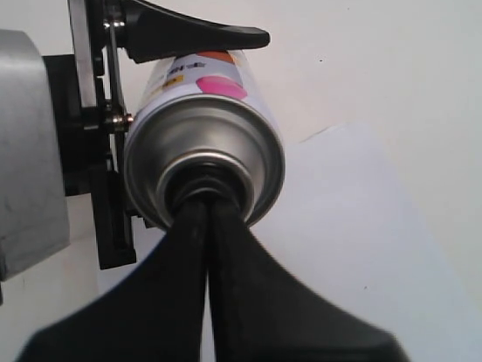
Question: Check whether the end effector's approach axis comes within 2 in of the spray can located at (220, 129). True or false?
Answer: true

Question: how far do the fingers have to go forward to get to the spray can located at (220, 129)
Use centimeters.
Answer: 3.8 cm ahead.

